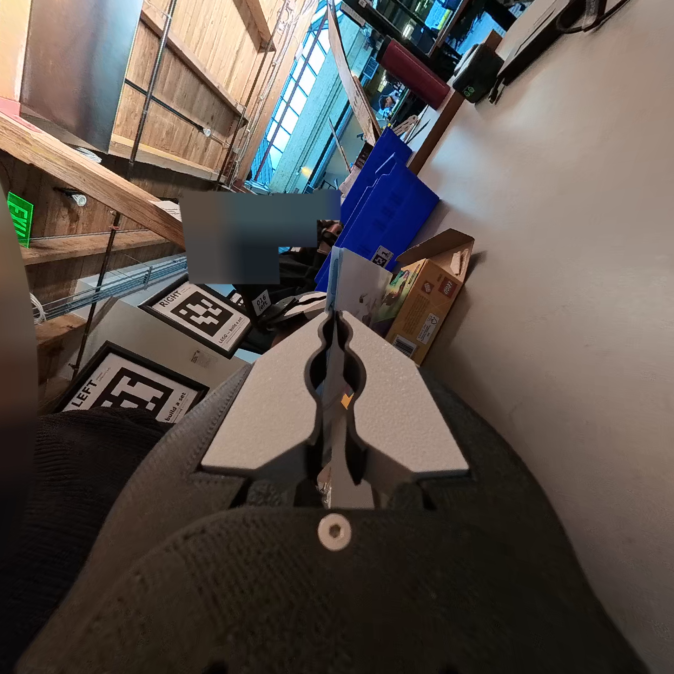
- Need depth of the surface at (650, 345) from the camera. Use centimeters. Round it. Number only.
= 12
- How far from the camera would you say the surface at (365, 183) is? Use centimeters. Round it. Number only.
= 85
- Need to know the nearer one: the surface at (469, 99) or the surface at (45, 191).
= surface at (469, 99)
- Find the depth of the surface at (454, 85). Use centimeters. Round it. Number only.
= 54
- Could you work out the distance between the surface at (662, 76) and the surface at (591, 303)? Use centimeters. Round it. Number only.
= 17
- Say the depth of the surface at (591, 303). Use centimeters. Round it. Number only.
= 15
